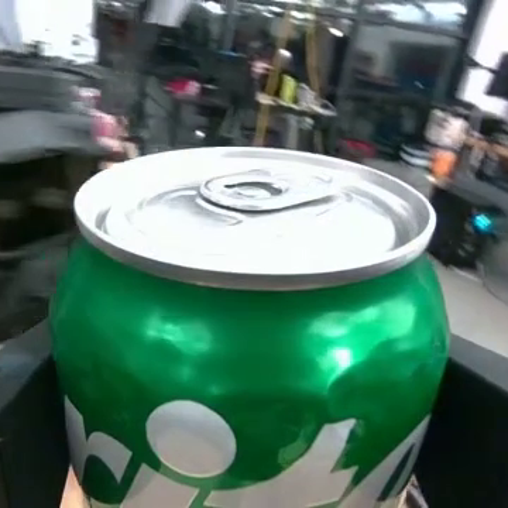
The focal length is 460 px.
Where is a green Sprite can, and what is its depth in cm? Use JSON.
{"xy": [249, 322], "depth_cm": 6.1}
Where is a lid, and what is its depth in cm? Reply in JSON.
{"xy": [226, 218], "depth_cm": 7.7}
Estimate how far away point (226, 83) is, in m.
3.93
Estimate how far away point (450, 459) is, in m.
0.08
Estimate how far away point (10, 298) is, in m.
0.19
